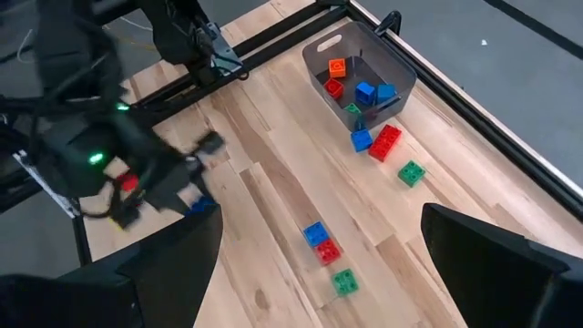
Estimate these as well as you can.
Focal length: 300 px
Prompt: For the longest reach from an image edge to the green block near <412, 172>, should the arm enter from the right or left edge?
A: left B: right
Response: A

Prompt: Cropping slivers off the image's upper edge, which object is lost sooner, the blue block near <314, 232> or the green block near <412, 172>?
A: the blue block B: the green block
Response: B

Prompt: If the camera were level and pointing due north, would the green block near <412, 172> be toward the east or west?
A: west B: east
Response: B

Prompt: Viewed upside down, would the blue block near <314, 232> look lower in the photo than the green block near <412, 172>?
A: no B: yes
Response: A

